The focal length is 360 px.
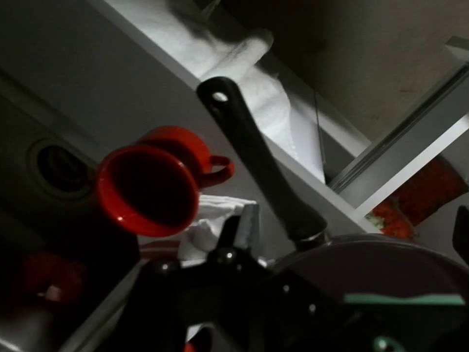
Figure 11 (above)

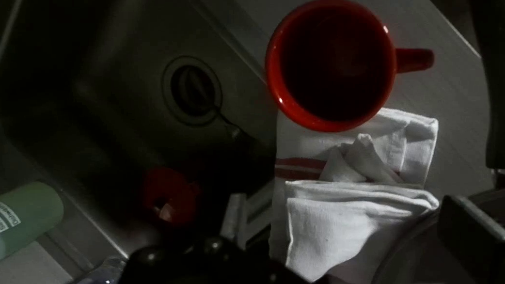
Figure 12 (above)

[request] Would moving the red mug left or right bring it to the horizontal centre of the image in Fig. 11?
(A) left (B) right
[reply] B
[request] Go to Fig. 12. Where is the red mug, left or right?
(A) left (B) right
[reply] B
